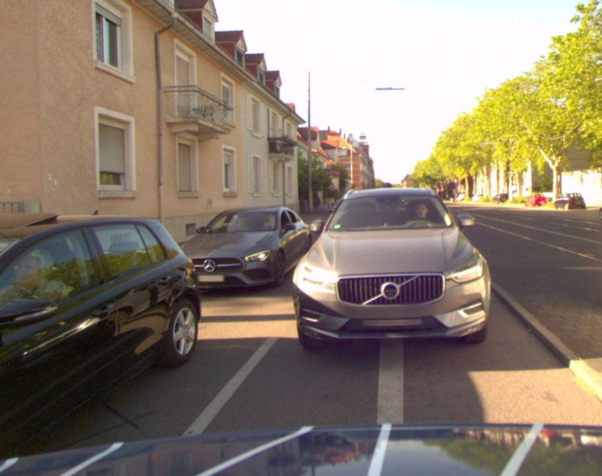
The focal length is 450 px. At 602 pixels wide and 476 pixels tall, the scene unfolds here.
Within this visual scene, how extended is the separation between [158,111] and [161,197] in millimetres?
2654

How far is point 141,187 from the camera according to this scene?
14097 mm

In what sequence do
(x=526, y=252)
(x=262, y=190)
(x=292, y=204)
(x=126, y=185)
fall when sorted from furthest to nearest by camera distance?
(x=292, y=204) → (x=262, y=190) → (x=126, y=185) → (x=526, y=252)

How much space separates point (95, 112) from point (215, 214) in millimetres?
7827

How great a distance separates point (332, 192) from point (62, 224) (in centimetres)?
4671

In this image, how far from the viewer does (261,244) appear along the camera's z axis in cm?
829

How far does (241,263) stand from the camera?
24.9 ft

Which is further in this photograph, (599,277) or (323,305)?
(599,277)

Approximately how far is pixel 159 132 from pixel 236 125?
24.1 feet

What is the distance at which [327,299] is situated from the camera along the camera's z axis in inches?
156

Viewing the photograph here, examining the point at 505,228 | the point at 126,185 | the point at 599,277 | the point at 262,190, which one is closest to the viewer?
the point at 599,277

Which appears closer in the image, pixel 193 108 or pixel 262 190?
pixel 193 108

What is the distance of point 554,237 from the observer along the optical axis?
43.8 feet

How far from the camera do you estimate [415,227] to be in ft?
19.8

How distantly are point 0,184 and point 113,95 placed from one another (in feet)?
11.6

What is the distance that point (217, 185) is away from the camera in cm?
1964

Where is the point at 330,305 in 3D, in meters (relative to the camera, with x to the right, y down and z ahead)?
(0.28, 0.56, 3.84)

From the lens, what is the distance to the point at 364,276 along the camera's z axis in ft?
13.0

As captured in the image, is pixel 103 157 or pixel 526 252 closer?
pixel 526 252

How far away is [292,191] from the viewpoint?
3370 centimetres

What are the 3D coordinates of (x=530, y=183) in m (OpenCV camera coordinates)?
(35.23, -8.21, 62.77)

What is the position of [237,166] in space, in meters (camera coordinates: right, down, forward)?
(-2.76, -3.45, 22.04)

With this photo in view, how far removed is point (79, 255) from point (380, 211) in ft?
10.7
